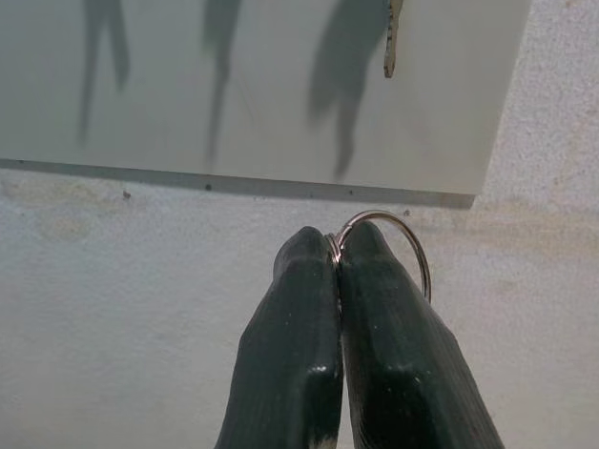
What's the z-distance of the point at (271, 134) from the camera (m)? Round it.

I'd say 0.21 meters.

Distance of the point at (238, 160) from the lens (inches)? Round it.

Maybe 8 inches.

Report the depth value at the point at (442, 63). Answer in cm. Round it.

Maybe 18 centimeters.

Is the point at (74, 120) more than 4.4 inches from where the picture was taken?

Yes

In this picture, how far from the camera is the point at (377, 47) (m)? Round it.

Approximately 0.18 meters.

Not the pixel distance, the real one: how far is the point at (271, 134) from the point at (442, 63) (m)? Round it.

About 0.09 meters, straight-line.

